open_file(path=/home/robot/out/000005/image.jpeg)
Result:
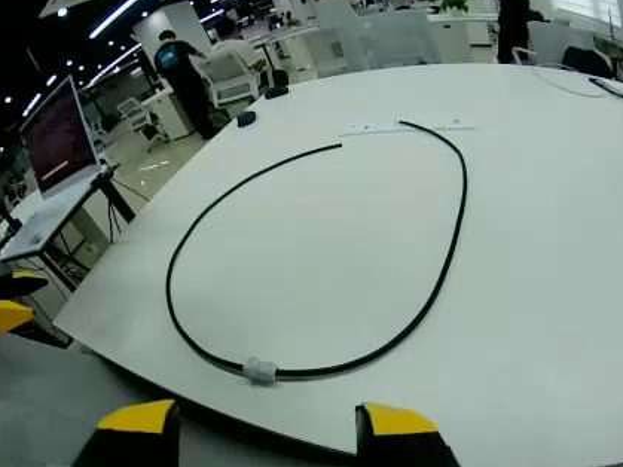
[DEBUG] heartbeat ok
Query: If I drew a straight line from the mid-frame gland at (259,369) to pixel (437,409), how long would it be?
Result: 17.1 cm.
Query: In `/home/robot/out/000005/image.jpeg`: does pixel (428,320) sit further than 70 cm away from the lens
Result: Nope.
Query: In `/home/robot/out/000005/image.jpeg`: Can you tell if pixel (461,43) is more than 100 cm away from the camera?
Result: Yep.
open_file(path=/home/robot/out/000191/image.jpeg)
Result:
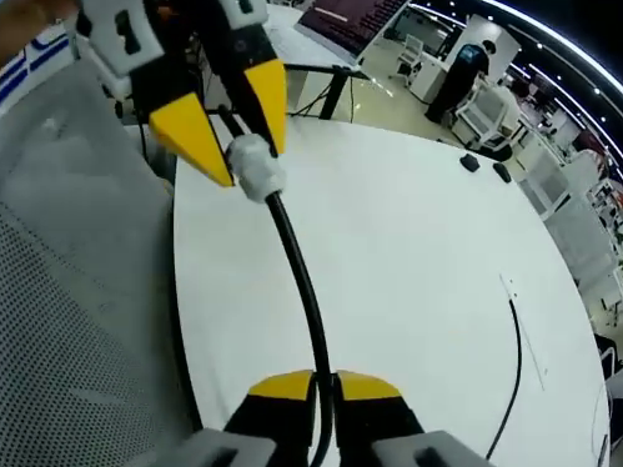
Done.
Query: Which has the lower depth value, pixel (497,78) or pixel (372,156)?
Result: Pixel (372,156).
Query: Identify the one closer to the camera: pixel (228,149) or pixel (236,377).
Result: Pixel (228,149).
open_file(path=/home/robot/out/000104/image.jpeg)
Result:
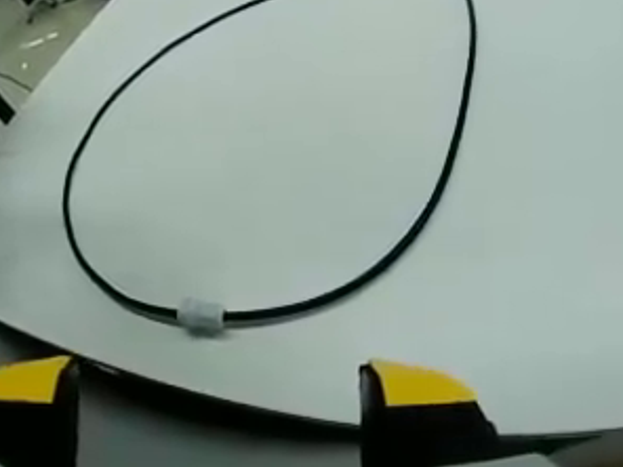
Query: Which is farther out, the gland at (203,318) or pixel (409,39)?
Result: Pixel (409,39).
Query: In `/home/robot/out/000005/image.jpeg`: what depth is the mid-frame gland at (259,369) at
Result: 27.8 cm.
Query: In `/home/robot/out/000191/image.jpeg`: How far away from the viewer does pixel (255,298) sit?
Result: 28.1 cm.
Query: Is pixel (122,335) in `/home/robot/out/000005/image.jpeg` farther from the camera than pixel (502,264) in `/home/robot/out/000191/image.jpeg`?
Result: Nope.
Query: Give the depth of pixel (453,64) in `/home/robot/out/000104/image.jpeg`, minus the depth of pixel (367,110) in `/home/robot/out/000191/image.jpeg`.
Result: -211.3 cm.
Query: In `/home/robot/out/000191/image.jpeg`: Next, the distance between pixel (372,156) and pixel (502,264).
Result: 37.2 cm.
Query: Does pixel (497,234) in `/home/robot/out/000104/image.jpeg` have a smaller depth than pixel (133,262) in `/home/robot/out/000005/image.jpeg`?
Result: Yep.
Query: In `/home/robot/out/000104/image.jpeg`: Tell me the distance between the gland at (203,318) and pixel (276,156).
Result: 15.4 cm.
